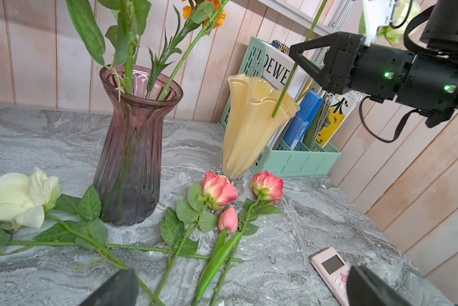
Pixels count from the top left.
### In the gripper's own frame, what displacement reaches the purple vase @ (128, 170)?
15.6 centimeters to the left, 7.8 centimeters down and 20.1 centimeters forward

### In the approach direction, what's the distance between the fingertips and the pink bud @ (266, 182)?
35.7 centimeters

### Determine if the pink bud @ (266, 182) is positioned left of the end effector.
no

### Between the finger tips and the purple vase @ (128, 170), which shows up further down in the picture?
the finger tips

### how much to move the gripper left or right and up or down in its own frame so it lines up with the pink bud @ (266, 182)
5.6 centimeters to the right and 20.7 centimeters down

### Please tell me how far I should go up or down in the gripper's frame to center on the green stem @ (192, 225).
20.8 centimeters down

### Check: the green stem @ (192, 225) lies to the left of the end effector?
yes

